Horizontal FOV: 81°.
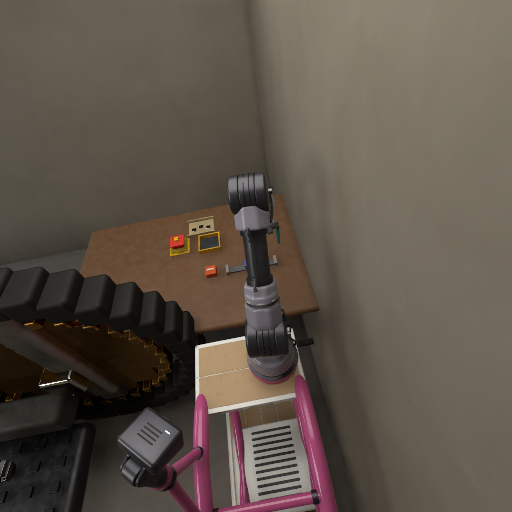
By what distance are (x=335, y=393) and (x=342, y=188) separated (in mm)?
1103

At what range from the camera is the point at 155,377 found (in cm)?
170.5

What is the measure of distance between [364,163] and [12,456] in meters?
2.103

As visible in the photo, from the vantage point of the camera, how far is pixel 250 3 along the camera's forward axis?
5.538 ft

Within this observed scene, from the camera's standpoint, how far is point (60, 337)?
1.261 metres

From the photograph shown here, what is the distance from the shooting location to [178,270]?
1.674 meters

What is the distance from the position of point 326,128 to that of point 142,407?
74.22 inches

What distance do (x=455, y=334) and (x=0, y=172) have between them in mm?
3144

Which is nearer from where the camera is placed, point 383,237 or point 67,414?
point 383,237

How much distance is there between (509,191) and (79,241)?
342.0 cm

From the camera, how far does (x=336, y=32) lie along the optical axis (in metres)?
0.579

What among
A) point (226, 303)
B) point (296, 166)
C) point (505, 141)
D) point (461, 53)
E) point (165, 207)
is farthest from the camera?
point (165, 207)

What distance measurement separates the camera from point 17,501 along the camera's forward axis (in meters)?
1.395

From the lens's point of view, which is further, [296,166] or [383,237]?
[296,166]

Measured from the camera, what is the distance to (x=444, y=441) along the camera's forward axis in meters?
0.476

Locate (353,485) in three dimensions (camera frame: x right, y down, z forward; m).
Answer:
(0.472, 1.111, 1.450)

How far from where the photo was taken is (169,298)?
1.558m

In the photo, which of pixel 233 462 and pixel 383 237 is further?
pixel 233 462

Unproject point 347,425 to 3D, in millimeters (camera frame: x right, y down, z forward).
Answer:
(394, 731, 1292)

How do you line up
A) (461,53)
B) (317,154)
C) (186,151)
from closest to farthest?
(461,53) < (317,154) < (186,151)

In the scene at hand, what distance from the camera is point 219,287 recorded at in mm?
1560

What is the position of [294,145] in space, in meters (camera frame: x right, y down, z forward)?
(0.158, -0.453, 1.228)

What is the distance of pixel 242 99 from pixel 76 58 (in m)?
1.099
